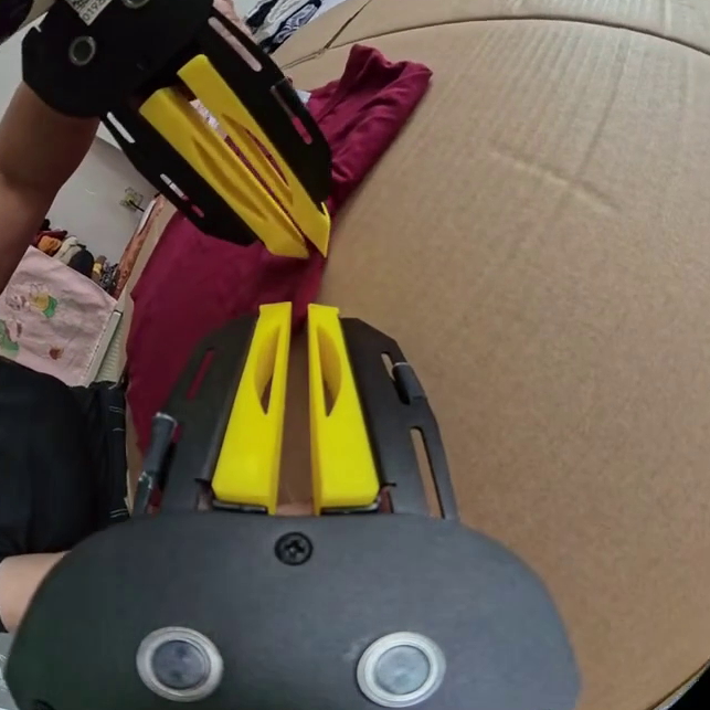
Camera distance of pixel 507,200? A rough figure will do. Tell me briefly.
445 millimeters, roughly.
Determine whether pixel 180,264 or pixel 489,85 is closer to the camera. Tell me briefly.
Pixel 489,85.
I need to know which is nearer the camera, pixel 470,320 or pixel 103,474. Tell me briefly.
Pixel 470,320 is nearer the lens.
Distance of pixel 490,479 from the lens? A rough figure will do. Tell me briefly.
It's roughly 377 millimeters from the lens.
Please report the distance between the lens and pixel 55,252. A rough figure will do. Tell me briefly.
The camera is 3154 millimeters from pixel 55,252.
